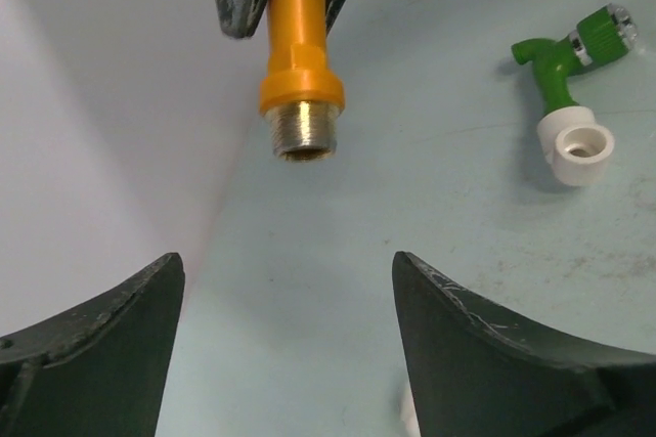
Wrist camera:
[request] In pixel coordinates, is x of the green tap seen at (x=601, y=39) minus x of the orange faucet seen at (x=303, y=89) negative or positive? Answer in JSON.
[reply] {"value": "positive"}
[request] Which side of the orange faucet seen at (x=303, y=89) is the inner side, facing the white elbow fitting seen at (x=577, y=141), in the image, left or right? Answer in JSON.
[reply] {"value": "right"}
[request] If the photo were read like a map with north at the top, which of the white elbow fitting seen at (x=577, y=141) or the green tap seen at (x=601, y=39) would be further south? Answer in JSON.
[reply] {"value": "the white elbow fitting"}
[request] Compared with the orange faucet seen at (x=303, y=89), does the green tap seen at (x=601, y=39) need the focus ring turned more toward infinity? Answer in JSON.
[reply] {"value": "yes"}
